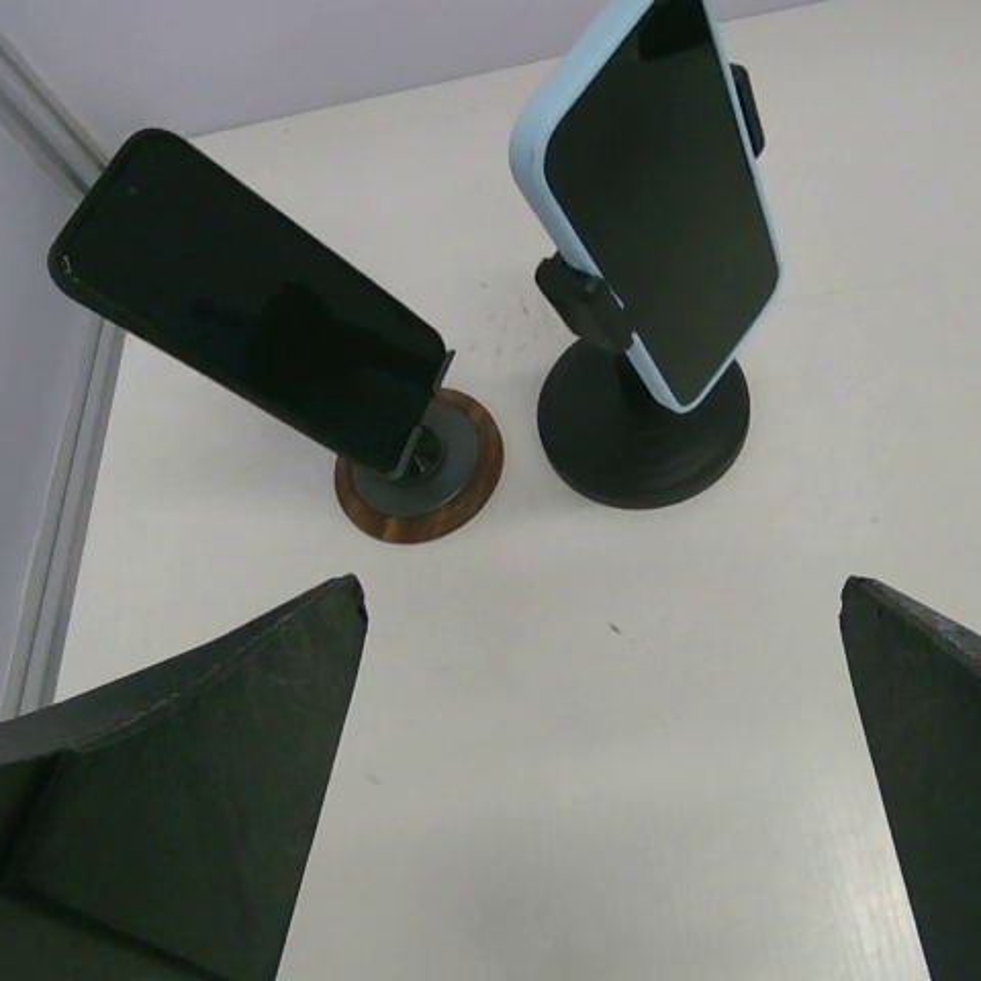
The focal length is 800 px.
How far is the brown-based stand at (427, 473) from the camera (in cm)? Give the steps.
True span ≈ 9.0 cm
Edges: (354, 522), (497, 428)
Span in pixels = sqrt((497 - 354)^2 + (522 - 428)^2) = 171 px
Depth = focal length * true span / span in pixels = 800 * 9.0 / 171 = 42.1 cm
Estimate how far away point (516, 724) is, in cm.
36.9
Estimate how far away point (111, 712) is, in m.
0.09
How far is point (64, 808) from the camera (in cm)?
6.9
